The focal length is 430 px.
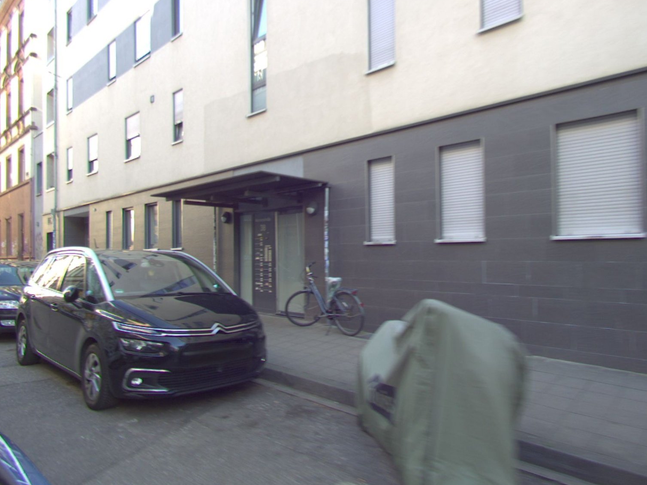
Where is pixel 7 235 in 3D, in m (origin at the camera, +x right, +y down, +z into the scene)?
(-18.64, -0.41, 26.61)

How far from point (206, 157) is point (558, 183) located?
8.30 metres

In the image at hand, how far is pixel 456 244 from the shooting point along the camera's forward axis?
19.7ft

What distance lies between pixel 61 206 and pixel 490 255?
19.0 m

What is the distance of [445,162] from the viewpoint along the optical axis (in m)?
6.25

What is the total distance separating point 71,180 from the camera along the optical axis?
59.9 ft

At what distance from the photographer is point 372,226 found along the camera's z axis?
23.7ft

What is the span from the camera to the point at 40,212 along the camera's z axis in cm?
2156

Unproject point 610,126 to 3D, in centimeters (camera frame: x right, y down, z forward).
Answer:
(333, -131, 475)

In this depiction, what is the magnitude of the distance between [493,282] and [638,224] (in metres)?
1.78

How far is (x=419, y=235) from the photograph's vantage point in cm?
645

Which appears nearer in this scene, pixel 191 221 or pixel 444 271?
pixel 444 271

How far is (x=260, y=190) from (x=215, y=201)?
1.81 meters

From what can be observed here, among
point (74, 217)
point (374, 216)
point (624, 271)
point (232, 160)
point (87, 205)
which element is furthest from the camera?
point (74, 217)

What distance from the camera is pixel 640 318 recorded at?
4.46 metres

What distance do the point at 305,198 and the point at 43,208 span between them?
710 inches

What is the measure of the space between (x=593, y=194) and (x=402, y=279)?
2.86m

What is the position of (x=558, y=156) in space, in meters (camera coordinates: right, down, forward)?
(2.91, -1.04, 5.10)

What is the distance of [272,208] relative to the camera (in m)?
9.00

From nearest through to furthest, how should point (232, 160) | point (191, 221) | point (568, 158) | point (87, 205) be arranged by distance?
point (568, 158), point (232, 160), point (191, 221), point (87, 205)

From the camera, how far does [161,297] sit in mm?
4840

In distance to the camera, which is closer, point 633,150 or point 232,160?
point 633,150

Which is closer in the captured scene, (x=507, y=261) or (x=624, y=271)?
(x=624, y=271)
